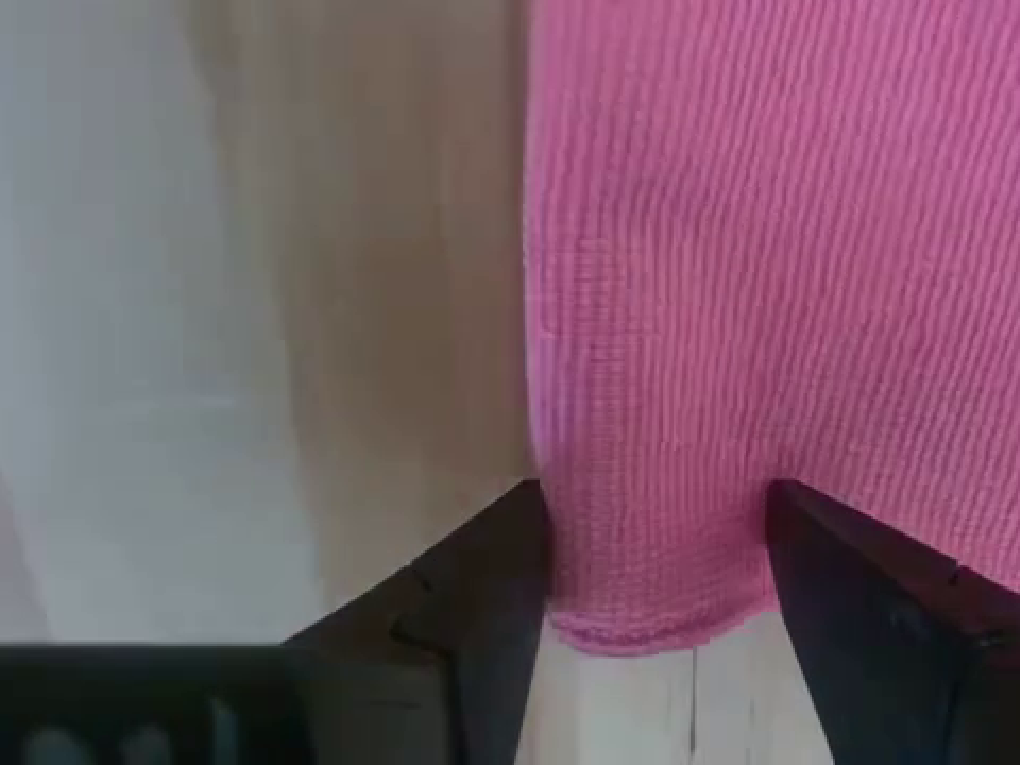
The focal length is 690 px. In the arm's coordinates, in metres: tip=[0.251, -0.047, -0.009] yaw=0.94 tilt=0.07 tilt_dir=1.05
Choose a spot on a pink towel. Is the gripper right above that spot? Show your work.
Pink towel: at (899, 211)
Where the gripper would land: (661, 503)
Gap right in the picture ~ 0.033 m
Gap up in the picture ~ 0.045 m
Picture right, in the arm's axes = (cos(yaw), sin(yaw)) = (cos(0.94), sin(0.94)) = (0.590, 0.808)
Picture up, in the arm's axes = (-sin(yaw), cos(yaw)) = (-0.808, 0.590)
Move = gap right * picture right + gap up * picture up = 0.033 * (0.590, 0.808) + 0.045 * (-0.808, 0.590) = (-0.017, 0.053) m
New position = tip + move = (0.251, -0.047) + (-0.017, 0.053) = (0.234, 0.006) m
Length of the move = sqrt((-0.017)**2 + 0.053**2) = 0.056 m
Lined up (within 0.02 m)? 0.056 >= 0.02, so no
